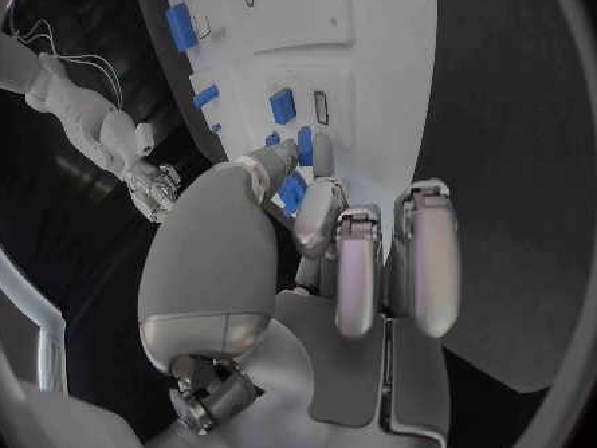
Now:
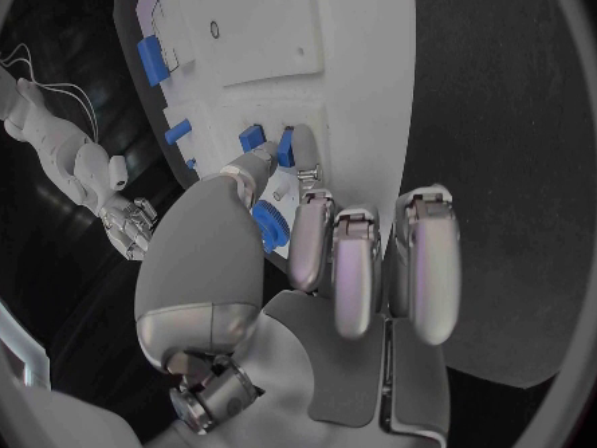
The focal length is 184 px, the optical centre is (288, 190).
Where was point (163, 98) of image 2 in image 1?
[188, 65]
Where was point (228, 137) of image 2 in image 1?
[256, 102]
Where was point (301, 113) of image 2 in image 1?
[330, 79]
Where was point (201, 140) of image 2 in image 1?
[228, 105]
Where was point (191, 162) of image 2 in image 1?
[215, 128]
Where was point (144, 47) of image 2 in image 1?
[172, 15]
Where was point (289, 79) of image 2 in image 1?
[319, 48]
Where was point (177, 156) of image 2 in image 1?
[201, 122]
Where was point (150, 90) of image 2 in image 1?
[177, 57]
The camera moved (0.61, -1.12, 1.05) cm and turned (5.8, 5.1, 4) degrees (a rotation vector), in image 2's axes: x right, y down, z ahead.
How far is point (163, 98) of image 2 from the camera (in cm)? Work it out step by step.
Match in image 1: (188, 65)
Lens distortion: too large to triangulate
Depth ≈ 28.9 cm
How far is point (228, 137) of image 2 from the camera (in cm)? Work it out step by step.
Match in image 1: (256, 102)
Lens distortion: too large to triangulate
Depth ≈ 19.0 cm
